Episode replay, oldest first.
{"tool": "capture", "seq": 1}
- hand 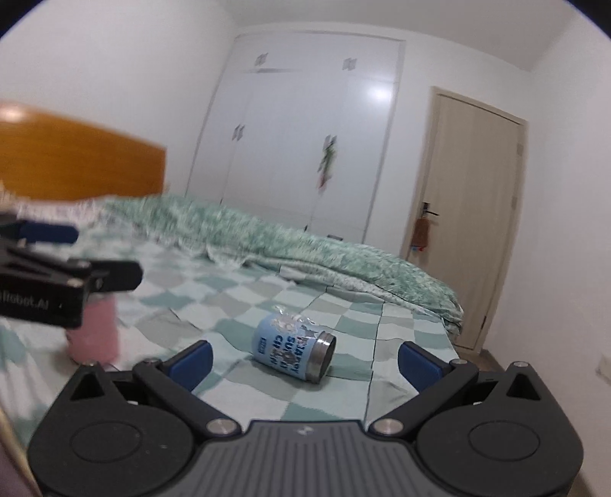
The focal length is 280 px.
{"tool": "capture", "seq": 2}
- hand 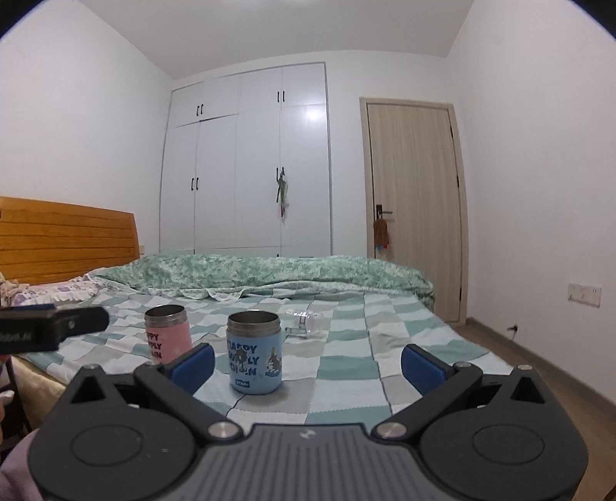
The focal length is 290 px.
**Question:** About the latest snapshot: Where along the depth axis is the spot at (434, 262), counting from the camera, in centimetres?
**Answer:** about 231.0 centimeters

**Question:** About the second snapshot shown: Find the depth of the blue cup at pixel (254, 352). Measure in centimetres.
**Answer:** about 37.4 centimeters

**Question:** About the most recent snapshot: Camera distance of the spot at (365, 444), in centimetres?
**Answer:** about 5.2 centimeters

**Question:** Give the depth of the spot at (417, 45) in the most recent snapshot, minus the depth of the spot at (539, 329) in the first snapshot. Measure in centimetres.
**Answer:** 67.8 centimeters

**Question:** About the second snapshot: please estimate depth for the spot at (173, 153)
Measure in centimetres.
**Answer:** about 250.2 centimeters

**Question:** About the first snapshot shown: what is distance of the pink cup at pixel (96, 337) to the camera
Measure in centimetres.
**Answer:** about 26.4 centimeters

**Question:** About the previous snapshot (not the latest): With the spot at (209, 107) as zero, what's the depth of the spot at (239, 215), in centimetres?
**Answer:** about -98.8 centimeters

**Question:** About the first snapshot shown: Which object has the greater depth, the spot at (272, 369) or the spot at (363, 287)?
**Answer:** the spot at (363, 287)

